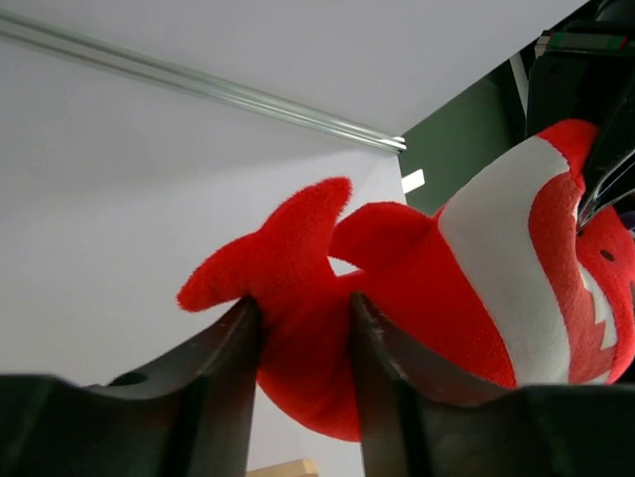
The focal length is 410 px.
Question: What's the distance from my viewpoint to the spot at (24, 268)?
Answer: Roughly 50.7 cm.

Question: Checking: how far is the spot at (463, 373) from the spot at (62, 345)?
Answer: Around 55.5 cm, point to point.

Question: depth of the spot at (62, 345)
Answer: Close to 50.2 cm.

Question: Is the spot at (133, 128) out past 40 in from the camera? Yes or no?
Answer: No.

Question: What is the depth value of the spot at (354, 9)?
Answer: The spot at (354, 9) sits about 63.8 cm away.

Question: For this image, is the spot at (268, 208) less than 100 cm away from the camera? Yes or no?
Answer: Yes.

